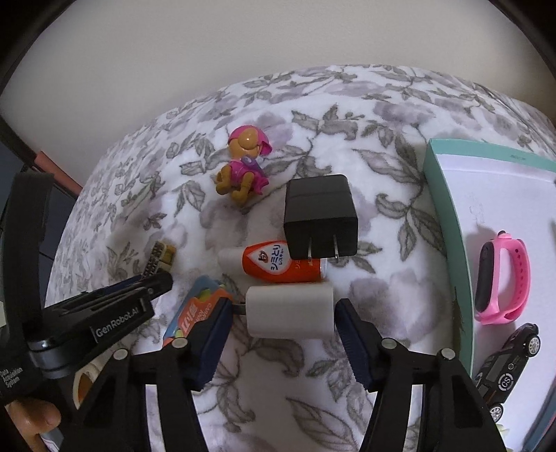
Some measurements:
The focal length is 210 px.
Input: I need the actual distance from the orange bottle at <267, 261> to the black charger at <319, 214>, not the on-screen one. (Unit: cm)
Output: 4.6 centimetres or so.
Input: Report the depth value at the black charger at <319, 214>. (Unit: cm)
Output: Roughly 10.4 centimetres from the viewpoint.
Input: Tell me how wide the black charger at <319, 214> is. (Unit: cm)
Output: Around 3.6 centimetres across.
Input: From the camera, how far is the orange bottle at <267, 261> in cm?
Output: The orange bottle at <267, 261> sits about 13.1 centimetres away.
